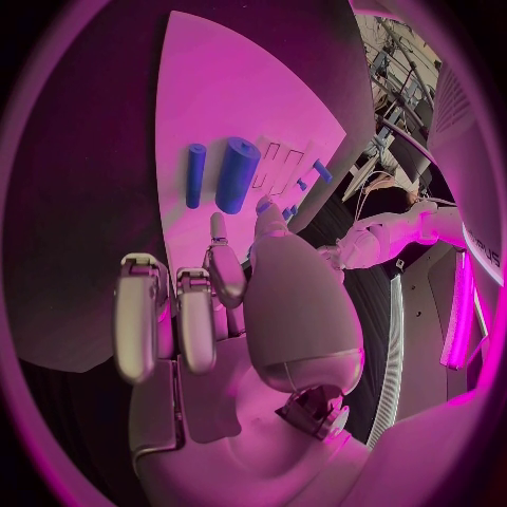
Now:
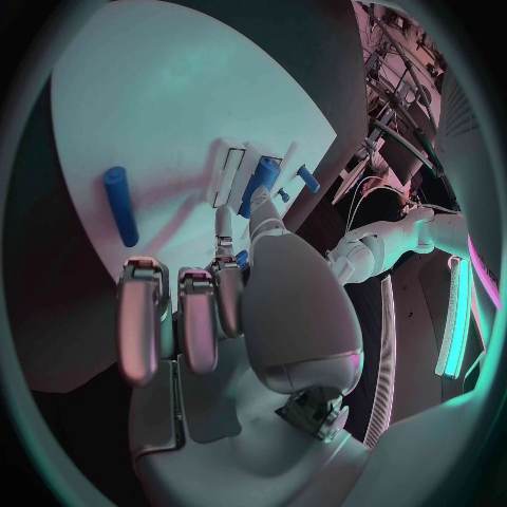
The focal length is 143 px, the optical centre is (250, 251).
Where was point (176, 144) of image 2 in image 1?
[236, 135]
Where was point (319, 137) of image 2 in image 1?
[331, 136]
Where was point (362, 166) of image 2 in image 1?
[372, 163]
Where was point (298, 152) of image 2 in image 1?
[314, 148]
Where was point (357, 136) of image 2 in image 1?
[365, 135]
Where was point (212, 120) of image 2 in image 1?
[260, 122]
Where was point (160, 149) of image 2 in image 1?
[225, 137]
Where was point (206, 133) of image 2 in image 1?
[255, 130]
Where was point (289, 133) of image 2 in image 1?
[308, 133]
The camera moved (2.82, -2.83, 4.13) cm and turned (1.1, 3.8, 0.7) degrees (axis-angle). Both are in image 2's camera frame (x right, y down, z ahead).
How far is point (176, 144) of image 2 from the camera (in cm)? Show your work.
In image 1: (236, 135)
Lens distortion: too large to triangulate
Depth ≈ 8.1 cm
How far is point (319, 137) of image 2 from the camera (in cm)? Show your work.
In image 1: (331, 136)
Lens distortion: too large to triangulate
Depth ≈ 20.2 cm
